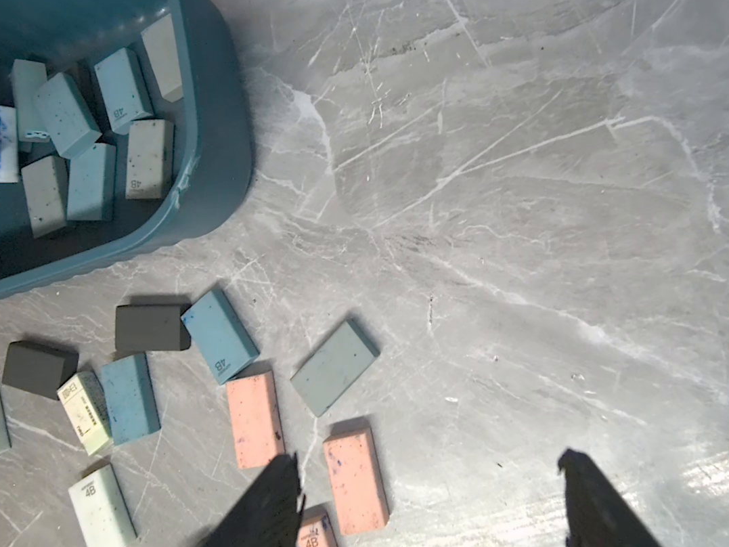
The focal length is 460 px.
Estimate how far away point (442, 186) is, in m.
0.248
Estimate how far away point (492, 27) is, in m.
0.249
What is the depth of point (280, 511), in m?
0.085
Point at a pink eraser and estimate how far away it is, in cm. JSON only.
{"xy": [348, 451], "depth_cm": 23.6}
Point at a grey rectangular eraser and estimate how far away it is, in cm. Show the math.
Pixel: (344, 357)
Opposite edges: (303, 399), (364, 335)
Size in the image = sqrt((364 - 303)^2 + (399 - 335)^2) = 88 px
Actual size ≈ 4.6 cm
Depth = focal length * actual size / size in the image = 460 * 4.6 / 88 = 24.0 cm
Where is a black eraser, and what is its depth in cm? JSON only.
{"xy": [36, 366], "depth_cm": 28.1}
